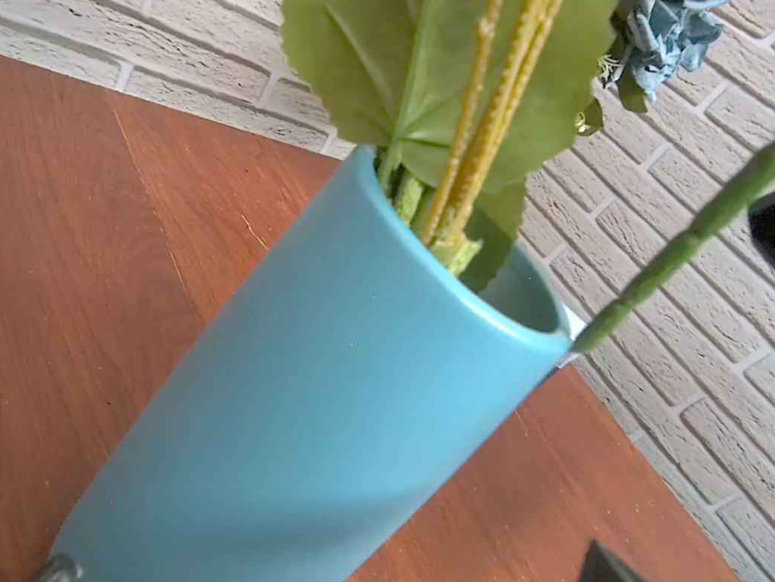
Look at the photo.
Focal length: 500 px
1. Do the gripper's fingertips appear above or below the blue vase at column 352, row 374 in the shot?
Below.
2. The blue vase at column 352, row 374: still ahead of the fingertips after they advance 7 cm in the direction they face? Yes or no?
No.
